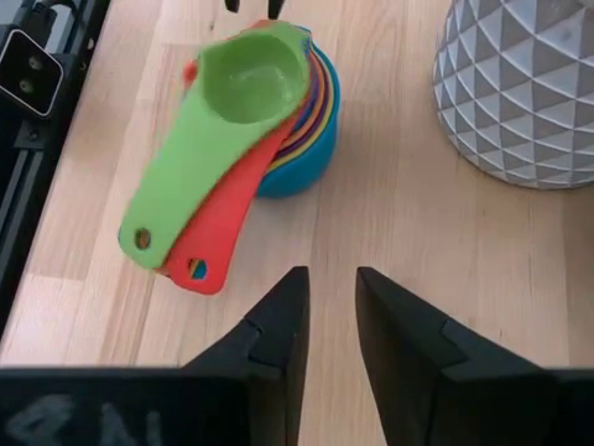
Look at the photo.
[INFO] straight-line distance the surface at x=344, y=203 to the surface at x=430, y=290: 6.9 cm
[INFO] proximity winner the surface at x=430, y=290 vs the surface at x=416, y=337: The surface at x=416, y=337
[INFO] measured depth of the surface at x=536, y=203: 22.7 cm
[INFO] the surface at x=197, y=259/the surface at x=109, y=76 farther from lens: The surface at x=109, y=76
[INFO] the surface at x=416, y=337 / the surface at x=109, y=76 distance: 30.4 cm
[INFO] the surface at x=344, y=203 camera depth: 24.1 cm
